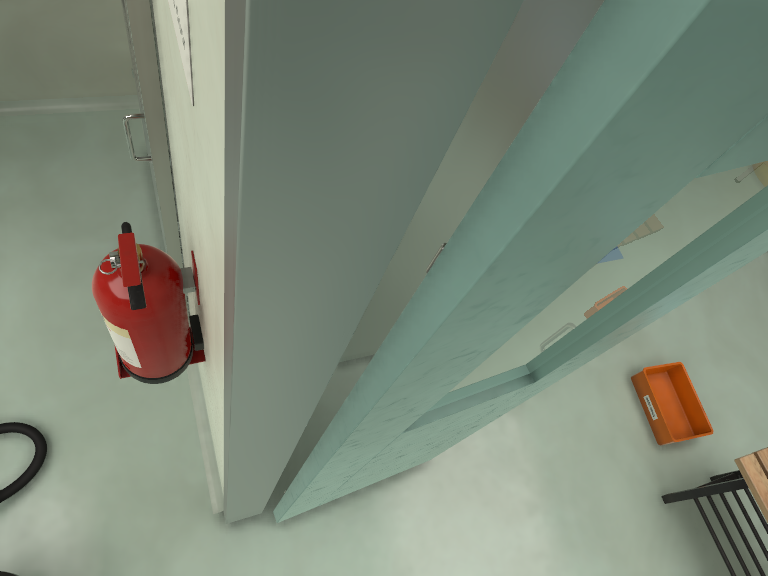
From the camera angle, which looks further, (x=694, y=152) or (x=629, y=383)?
(x=629, y=383)

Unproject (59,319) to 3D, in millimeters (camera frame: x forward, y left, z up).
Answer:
(2000, 1130, -110)

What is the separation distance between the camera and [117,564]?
1.718 m

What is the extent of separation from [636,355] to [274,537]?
169.2 cm

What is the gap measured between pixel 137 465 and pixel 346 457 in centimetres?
115.2

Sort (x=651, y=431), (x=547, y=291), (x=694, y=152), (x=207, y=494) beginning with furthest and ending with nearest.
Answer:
1. (x=651, y=431)
2. (x=207, y=494)
3. (x=547, y=291)
4. (x=694, y=152)

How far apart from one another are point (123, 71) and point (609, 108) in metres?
2.515

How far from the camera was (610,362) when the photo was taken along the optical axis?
2.479m

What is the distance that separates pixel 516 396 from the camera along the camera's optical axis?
122.8cm

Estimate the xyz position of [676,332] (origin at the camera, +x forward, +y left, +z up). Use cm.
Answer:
(264.3, -134.6, -20.5)

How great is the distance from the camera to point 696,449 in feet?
7.828

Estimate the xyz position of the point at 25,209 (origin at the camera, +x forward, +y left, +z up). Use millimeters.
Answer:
(2151, 1343, 294)

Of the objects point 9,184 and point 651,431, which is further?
point 651,431

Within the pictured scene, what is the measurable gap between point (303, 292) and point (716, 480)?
7.621ft

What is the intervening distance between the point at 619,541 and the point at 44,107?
2.832 m

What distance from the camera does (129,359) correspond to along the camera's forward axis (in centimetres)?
113.6

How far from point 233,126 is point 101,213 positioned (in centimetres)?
220.4

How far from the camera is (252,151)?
10.70 inches

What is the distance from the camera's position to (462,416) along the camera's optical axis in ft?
3.799

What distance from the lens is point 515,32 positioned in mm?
889

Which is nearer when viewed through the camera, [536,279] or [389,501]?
[536,279]

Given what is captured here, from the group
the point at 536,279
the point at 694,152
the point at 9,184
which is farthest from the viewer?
the point at 9,184

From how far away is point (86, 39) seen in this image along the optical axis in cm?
216.3
